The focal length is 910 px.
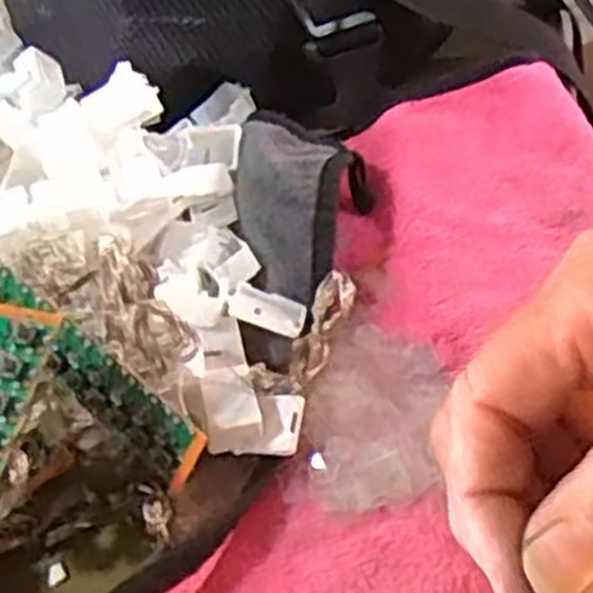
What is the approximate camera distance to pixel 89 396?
0.993ft

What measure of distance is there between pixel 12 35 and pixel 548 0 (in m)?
0.292

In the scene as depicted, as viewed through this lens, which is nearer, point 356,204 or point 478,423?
point 478,423

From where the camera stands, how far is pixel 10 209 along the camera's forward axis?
0.356 metres

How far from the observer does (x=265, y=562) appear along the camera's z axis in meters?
0.294

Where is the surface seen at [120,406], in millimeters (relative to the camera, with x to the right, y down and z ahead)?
(-55, 34, 299)

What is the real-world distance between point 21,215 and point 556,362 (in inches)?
9.04

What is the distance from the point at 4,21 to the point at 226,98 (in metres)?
0.149

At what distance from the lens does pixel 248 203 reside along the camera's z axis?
0.372 metres

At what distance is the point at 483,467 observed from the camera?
20.1 centimetres

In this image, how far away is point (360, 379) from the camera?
328 millimetres

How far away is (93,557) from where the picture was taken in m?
0.315

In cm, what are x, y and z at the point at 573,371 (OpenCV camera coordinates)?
(6.2, 1.7, 20.2)

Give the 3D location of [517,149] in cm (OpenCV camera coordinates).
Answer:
(9.7, -6.5, 39.0)

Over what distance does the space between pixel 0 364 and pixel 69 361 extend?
4.0 cm

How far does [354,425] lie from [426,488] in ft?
0.114

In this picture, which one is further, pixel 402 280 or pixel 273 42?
pixel 273 42

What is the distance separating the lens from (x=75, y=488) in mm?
327

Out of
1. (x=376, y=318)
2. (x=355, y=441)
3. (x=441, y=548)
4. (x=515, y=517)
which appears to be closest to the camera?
(x=515, y=517)

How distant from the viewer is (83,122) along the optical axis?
368mm

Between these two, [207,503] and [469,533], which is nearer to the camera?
[469,533]

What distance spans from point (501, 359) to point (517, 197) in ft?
0.601

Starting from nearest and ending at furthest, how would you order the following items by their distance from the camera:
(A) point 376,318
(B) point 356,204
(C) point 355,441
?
1. (C) point 355,441
2. (A) point 376,318
3. (B) point 356,204
